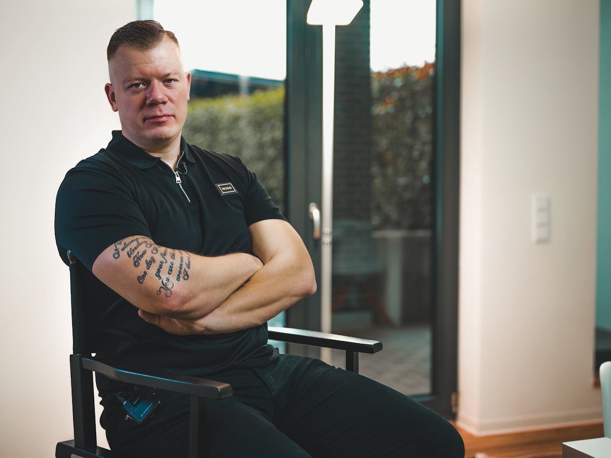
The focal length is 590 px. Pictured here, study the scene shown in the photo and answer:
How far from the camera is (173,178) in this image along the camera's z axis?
64.7 inches

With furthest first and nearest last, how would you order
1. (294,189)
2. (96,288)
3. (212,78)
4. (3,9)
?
(212,78)
(294,189)
(3,9)
(96,288)

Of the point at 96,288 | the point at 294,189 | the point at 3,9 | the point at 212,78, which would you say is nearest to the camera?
the point at 96,288

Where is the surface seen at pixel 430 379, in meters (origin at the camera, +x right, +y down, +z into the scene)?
(0.67, 0.81, 3.24)

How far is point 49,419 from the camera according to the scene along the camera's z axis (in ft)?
7.90

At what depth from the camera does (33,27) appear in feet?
7.60

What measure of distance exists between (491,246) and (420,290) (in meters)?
0.95

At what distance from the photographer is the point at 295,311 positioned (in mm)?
2845

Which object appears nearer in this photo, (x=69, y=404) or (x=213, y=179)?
(x=213, y=179)

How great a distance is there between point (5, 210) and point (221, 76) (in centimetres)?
329

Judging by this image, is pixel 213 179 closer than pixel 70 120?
Yes

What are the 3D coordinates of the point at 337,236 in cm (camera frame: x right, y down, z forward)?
(17, 4, 329)

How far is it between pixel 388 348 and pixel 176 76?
236cm

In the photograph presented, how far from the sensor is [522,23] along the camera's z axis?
2941mm

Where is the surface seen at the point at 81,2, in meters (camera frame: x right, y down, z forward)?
(-0.91, -0.92, 2.37)

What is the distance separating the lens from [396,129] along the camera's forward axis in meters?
3.78

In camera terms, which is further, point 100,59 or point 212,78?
point 212,78

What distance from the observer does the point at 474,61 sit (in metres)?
2.96

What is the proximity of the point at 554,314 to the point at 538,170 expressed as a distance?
74 centimetres

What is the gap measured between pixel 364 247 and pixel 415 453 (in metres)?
1.98

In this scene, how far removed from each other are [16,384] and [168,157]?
1337 mm

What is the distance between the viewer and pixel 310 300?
2858 millimetres

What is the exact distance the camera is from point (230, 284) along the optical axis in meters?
1.51
